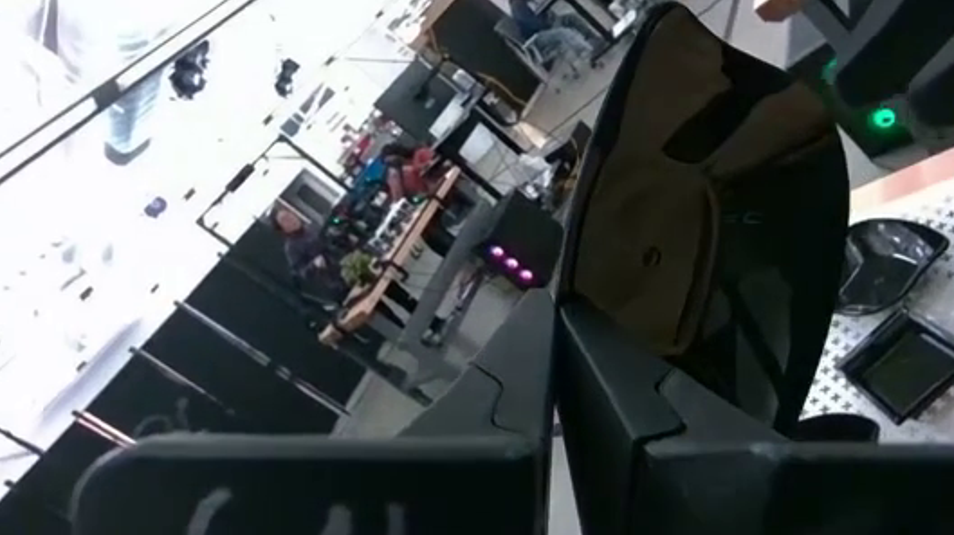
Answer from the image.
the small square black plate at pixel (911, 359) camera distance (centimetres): 36.4
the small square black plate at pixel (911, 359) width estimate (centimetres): 6.1
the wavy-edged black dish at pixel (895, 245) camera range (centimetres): 41.5
